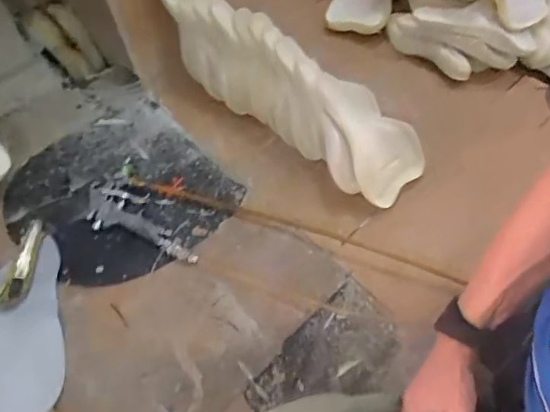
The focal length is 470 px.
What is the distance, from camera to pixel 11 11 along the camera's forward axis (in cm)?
88.3

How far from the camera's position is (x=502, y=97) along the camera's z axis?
1007 millimetres

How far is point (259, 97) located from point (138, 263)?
38.8cm

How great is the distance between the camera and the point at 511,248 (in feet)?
1.603

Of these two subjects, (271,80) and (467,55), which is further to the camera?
(467,55)

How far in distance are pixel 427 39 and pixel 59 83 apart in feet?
2.602

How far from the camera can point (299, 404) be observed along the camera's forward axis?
594 mm

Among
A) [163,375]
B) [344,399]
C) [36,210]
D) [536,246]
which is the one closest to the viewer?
[536,246]

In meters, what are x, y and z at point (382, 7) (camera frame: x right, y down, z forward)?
(0.245, -0.453, 1.072)

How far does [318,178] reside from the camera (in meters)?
0.870

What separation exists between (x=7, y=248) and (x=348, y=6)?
2.833ft

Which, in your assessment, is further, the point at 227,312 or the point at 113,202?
the point at 113,202

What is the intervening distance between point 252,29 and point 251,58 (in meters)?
0.051

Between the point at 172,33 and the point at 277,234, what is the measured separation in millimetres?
539

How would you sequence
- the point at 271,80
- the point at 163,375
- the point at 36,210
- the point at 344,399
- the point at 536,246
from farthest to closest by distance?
the point at 271,80, the point at 36,210, the point at 163,375, the point at 344,399, the point at 536,246

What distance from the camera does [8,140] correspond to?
91.1 cm

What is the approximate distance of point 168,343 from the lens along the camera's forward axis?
27.68 inches

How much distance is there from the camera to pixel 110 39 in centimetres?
102.3

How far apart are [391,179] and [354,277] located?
0.193 m

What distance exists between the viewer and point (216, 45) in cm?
84.9

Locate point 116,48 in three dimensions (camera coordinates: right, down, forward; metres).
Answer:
(-0.356, -0.353, 1.035)

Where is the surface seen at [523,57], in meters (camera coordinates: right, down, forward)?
(0.529, -0.317, 1.011)

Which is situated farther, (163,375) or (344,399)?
(163,375)
